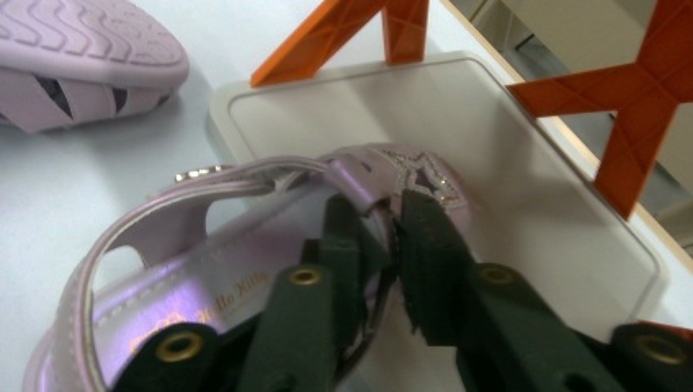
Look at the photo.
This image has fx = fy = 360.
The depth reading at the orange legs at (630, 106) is 0.256 m.
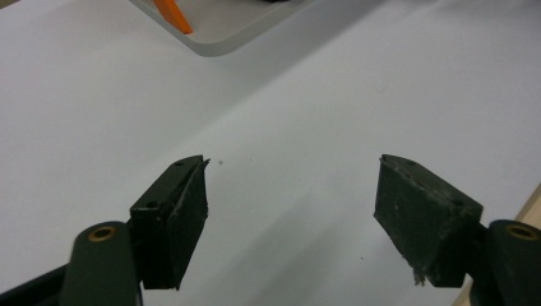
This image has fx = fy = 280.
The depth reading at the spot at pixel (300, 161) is 0.154 m.
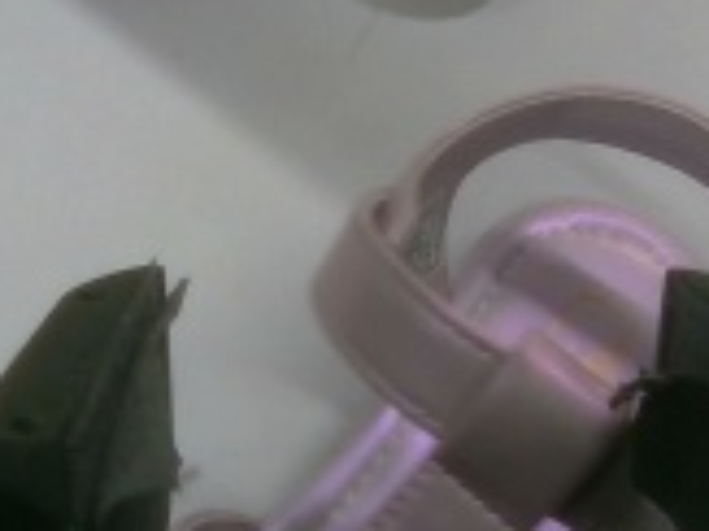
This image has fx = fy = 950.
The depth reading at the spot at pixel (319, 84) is 0.216 m.
